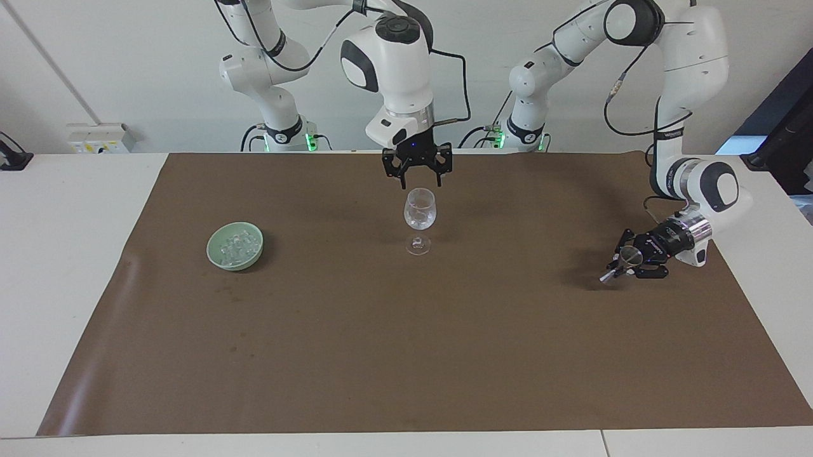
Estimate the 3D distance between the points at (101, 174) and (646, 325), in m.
1.554
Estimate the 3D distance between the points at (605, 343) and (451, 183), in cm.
58.6
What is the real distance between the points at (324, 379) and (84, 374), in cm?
51.0
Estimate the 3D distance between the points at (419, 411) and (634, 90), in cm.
178.8
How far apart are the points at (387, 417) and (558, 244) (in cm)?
62.0
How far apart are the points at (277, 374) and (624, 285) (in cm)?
86.2
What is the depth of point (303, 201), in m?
1.129
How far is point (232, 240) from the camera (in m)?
1.016
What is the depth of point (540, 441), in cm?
77.7
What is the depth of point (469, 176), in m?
1.203
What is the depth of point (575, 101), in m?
1.857
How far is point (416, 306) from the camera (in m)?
0.944
